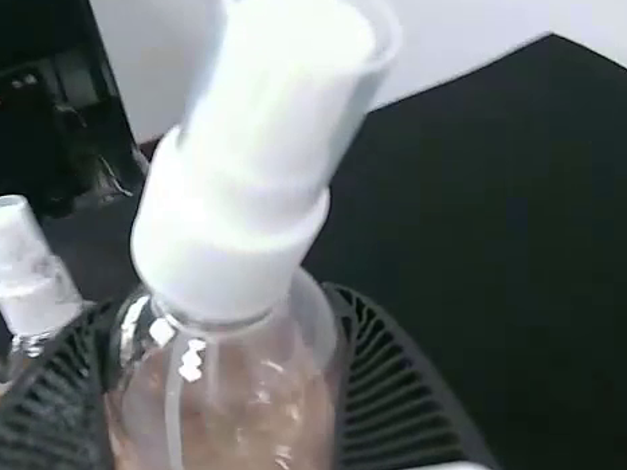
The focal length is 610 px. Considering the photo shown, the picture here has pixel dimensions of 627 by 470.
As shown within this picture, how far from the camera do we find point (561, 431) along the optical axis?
255 millimetres

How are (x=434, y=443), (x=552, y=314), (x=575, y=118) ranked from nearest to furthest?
(x=434, y=443) < (x=552, y=314) < (x=575, y=118)

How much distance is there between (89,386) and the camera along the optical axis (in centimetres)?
9.7

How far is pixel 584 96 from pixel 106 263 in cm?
33.7

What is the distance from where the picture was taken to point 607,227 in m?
0.337

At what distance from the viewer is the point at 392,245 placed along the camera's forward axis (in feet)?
1.131

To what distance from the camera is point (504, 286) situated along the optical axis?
313 mm

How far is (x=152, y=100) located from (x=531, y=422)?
1725 mm

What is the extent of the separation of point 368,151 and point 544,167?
10.7cm

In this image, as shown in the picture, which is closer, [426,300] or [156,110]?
[426,300]

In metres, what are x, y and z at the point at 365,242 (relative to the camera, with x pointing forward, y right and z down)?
(0.348, 0.029, 0.004)

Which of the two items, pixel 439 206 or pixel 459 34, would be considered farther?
pixel 459 34

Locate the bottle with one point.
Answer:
(223,435)

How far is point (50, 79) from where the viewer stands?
1.714 meters

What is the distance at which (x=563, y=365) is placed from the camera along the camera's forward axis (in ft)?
0.906

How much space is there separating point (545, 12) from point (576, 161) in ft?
0.715

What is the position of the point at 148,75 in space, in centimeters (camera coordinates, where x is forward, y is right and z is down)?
(175.6, -48.7, -47.1)

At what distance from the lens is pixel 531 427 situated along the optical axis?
0.257 metres
